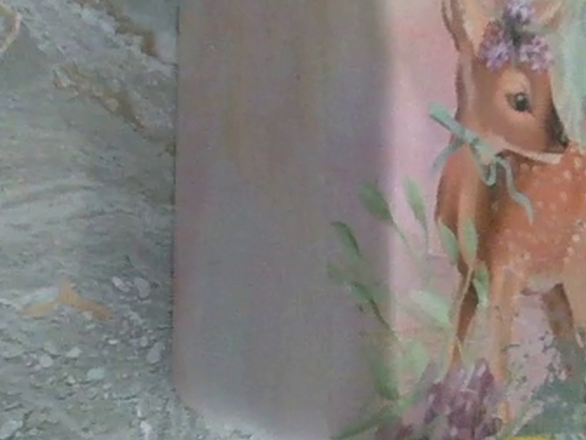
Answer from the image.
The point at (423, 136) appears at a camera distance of 4 inches.
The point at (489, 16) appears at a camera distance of 5 inches.
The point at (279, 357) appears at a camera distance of 5 inches.
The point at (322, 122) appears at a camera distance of 5 inches.
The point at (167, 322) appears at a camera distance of 7 inches.
